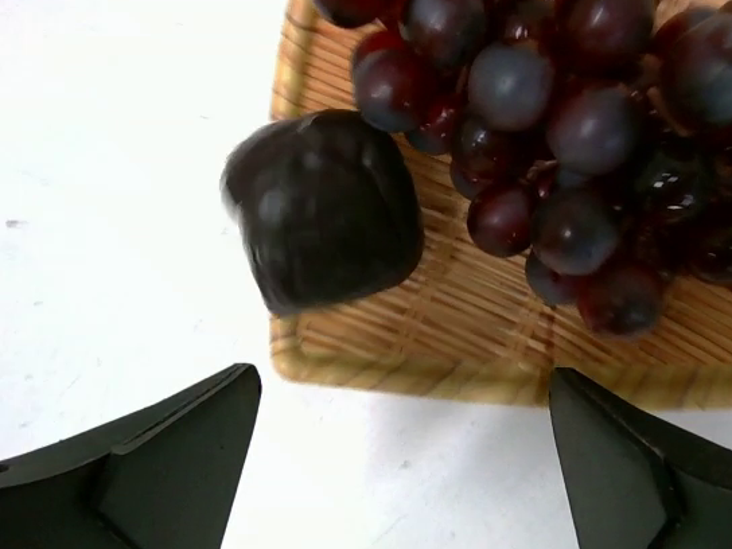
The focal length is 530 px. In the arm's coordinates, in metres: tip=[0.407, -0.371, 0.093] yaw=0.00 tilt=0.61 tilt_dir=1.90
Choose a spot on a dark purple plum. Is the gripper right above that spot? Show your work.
Dark purple plum: at (324, 210)
Going straight down, the gripper lands at: (432, 330)
Offset right in the picture: about -0.019 m
Offset up in the picture: about 0.046 m
Picture right, in the arm's axes = (cos(yaw), sin(yaw)) = (cos(0.00), sin(0.00)) = (1.000, 0.000)
Picture up, in the arm's axes = (-sin(yaw), cos(yaw)) = (0.000, 1.000)
Move = offset right * picture right + offset up * picture up = -0.019 * (1.000, 0.000) + 0.046 * (0.000, 1.000) = (-0.019, 0.046) m
Goal = tip + move = (0.407, -0.371) + (-0.019, 0.046) = (0.388, -0.325) m
Length of the move = sqrt((-0.019)^2 + 0.046^2) = 0.050 m
Lined up (within 0.02 m)? 0.050 >= 0.02, so no
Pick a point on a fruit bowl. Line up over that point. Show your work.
Fruit bowl: at (405, 374)
Going straight down, the gripper lands at: (432, 330)
Offset right in the picture: about -0.009 m
Offset up in the picture: about -0.015 m
Picture right, in the arm's axes = (cos(yaw), sin(yaw)) = (cos(0.00), sin(0.00)) = (1.000, 0.000)
Picture up, in the arm's axes = (-sin(yaw), cos(yaw)) = (0.000, 1.000)
Move = offset right * picture right + offset up * picture up = -0.009 * (1.000, 0.000) + (-0.015) * (0.000, 1.000) = (-0.009, -0.015) m
Goal = tip + move = (0.407, -0.371) + (-0.009, -0.015) = (0.398, -0.386) m
Length of the move = sqrt((-0.009)^2 + (-0.015)^2) = 0.017 m
Lined up to begin with (within 0.02 m)? 0.017 < 0.02, so yes
